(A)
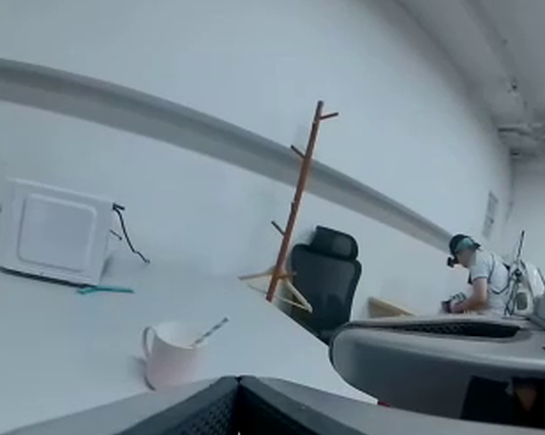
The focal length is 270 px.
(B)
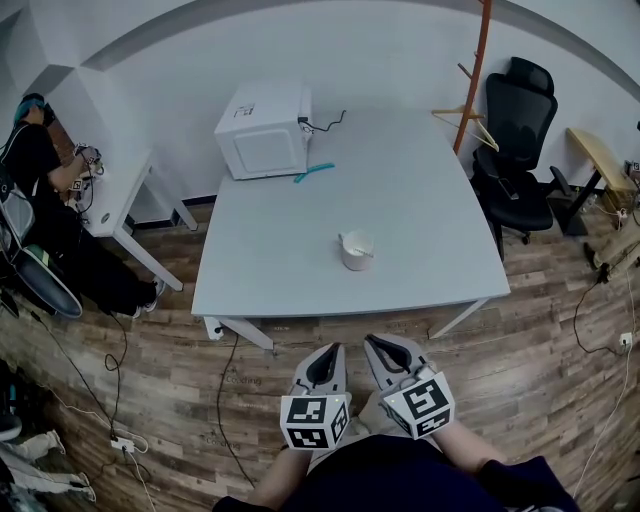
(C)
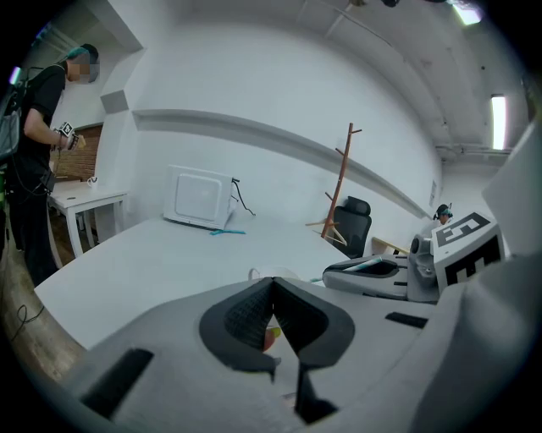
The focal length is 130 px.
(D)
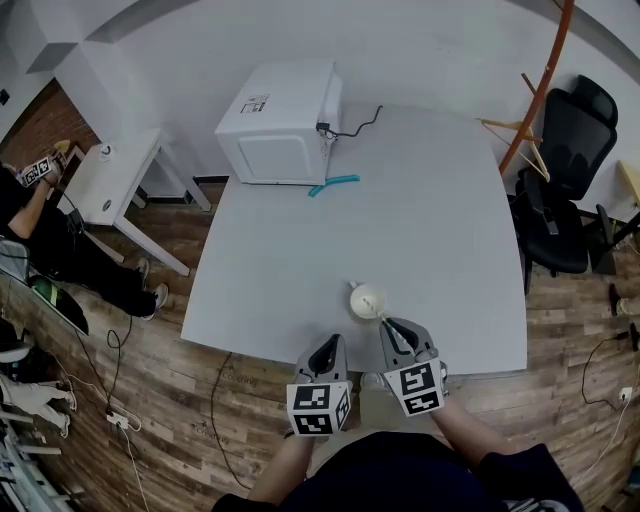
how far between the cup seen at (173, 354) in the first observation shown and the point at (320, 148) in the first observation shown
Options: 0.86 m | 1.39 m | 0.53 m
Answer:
1.39 m
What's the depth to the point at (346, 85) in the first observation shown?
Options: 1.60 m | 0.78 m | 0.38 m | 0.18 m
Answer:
1.60 m
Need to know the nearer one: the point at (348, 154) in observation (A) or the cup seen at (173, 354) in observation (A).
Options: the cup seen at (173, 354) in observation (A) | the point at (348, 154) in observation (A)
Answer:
the cup seen at (173, 354) in observation (A)
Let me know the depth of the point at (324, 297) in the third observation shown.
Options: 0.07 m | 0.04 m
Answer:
0.07 m
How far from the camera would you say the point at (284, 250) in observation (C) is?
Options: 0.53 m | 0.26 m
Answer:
0.53 m
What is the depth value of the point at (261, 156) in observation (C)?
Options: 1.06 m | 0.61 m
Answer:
1.06 m
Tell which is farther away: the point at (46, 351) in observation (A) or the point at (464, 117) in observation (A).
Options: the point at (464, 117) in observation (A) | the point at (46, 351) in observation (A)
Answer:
the point at (464, 117) in observation (A)
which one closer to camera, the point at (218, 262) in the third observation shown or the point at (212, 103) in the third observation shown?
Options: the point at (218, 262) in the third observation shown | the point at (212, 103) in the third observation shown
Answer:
the point at (218, 262) in the third observation shown
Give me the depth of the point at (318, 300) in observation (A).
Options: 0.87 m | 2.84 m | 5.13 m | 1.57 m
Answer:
1.57 m
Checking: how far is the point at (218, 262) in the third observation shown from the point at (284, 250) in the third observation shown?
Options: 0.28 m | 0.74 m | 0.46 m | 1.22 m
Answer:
0.28 m
